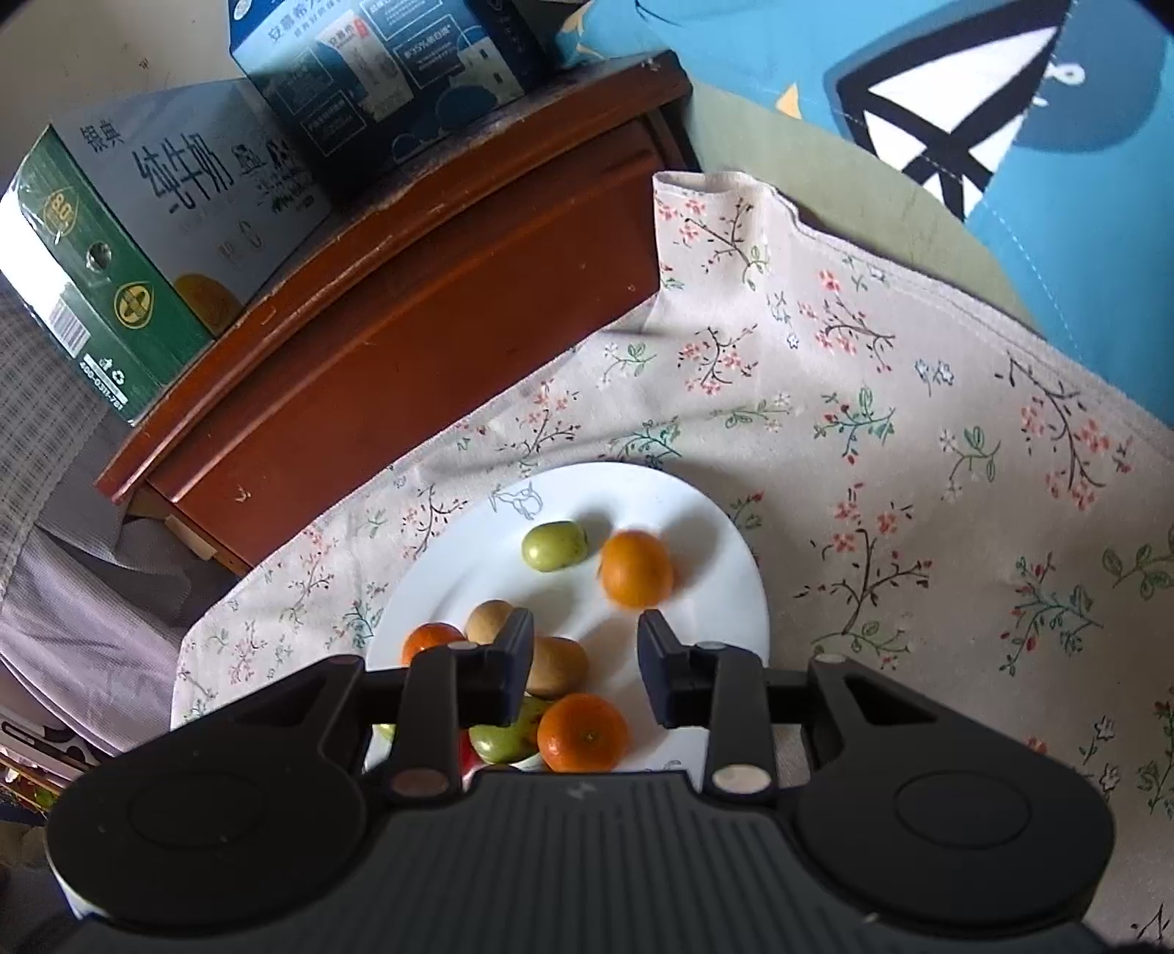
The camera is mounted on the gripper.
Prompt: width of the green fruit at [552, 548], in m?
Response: About 0.022 m.

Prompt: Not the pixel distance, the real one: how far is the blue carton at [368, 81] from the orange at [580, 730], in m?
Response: About 0.530 m.

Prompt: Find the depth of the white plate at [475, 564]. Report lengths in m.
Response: About 0.286 m.

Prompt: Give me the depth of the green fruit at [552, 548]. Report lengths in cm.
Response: About 24.9 cm.

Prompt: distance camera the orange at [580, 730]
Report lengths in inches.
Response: About 7.0 in.

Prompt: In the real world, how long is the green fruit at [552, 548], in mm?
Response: About 32 mm.

